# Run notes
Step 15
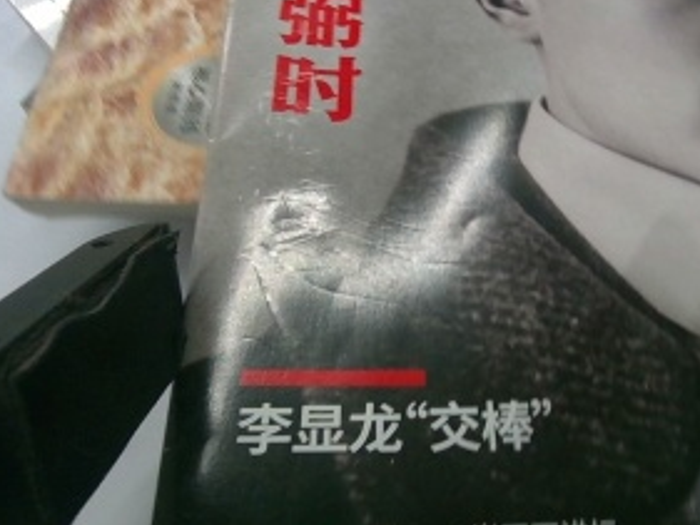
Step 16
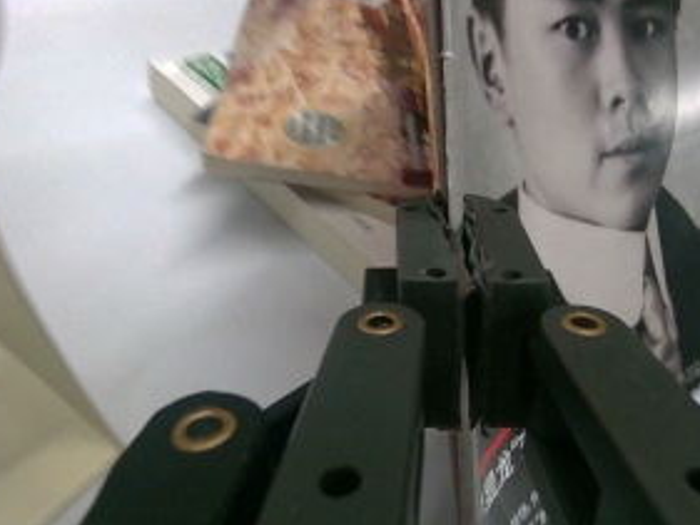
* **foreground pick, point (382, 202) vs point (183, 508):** Point (183, 508).
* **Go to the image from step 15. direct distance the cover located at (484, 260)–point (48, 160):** 88 millimeters.
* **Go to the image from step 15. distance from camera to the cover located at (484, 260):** 93 millimeters.
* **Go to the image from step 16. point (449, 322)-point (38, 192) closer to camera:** Point (449, 322).
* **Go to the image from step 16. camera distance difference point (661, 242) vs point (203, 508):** 103 millimeters.
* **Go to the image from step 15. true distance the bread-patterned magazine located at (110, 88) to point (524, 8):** 92 millimeters.
